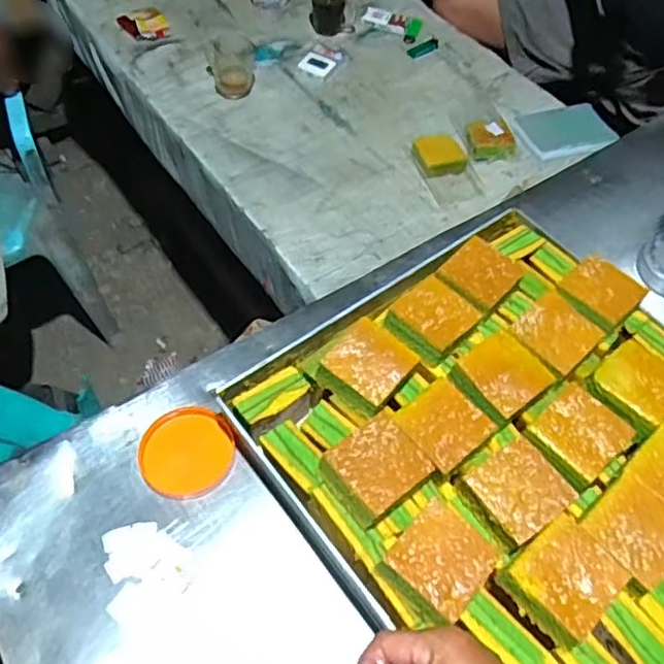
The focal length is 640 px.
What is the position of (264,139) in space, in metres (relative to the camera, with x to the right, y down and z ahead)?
(-0.120, -0.341, 1.135)

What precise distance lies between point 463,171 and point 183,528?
75.1cm

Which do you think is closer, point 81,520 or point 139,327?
point 81,520

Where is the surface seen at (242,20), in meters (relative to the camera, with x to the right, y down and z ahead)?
(-0.185, -0.648, 1.328)

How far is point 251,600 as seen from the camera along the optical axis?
599 mm

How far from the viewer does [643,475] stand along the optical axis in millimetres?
567

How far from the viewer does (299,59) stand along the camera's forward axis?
49.98 inches

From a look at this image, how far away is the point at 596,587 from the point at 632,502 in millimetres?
83

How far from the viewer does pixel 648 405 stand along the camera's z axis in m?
0.601

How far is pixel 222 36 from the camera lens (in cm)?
128.4

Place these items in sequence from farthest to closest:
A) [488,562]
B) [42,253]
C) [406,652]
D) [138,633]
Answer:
[42,253] > [138,633] > [488,562] > [406,652]

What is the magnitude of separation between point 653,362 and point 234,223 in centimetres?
67.9

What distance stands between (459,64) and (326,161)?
425mm

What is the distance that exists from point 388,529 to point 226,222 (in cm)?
67.8

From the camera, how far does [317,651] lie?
1.897ft

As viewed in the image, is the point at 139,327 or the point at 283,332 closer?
the point at 283,332

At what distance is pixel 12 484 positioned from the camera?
2.149 feet

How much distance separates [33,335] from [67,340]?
104 mm

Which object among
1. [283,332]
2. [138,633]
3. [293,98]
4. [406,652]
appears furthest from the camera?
[293,98]

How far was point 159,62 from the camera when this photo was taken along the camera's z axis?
47.80 inches

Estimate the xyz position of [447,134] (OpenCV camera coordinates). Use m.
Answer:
(0.211, -0.360, 1.165)

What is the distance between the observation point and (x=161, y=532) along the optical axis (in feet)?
2.053

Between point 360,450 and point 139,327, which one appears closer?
point 360,450
